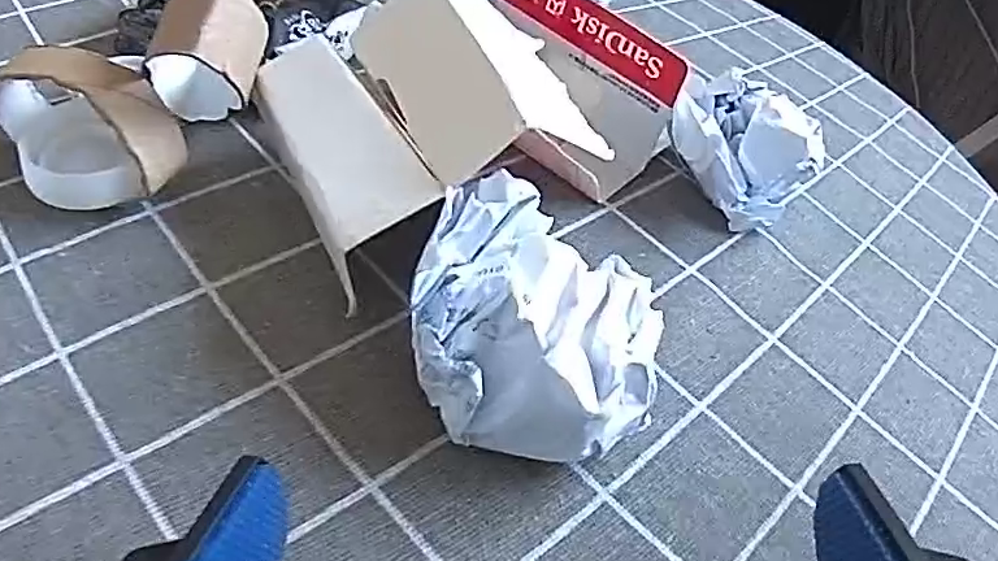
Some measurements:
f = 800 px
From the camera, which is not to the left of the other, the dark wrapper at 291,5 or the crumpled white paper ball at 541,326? the crumpled white paper ball
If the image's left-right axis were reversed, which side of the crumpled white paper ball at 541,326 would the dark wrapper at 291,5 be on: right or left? right
